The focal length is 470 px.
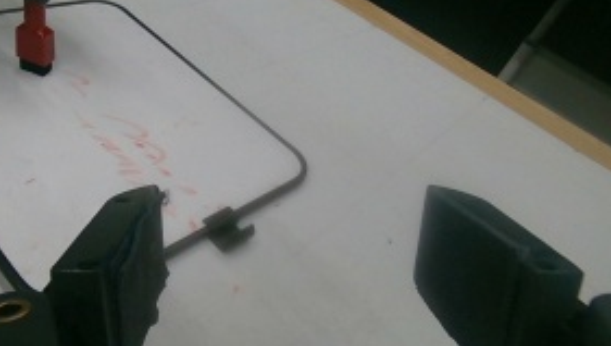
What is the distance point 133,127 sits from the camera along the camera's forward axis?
0.24 metres

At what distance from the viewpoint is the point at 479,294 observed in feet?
0.29

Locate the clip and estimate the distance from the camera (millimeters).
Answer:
(227, 231), 210 millimeters

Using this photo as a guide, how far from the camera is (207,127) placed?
0.857ft

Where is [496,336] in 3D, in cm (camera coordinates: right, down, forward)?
(3.2, 2.8, 8.2)

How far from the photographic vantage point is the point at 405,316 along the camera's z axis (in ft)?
0.70

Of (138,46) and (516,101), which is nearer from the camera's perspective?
(138,46)

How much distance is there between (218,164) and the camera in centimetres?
24.2

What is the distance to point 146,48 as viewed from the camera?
11.82 inches

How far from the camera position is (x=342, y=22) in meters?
0.44

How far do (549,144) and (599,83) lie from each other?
1.30m

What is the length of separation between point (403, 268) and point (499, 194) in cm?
11.3

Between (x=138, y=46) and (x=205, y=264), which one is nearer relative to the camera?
(x=205, y=264)

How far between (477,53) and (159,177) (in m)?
1.68

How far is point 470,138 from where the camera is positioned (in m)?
0.35

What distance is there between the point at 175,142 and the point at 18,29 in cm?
9.8

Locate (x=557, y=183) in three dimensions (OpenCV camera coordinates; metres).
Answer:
(0.173, 0.009, 0.348)
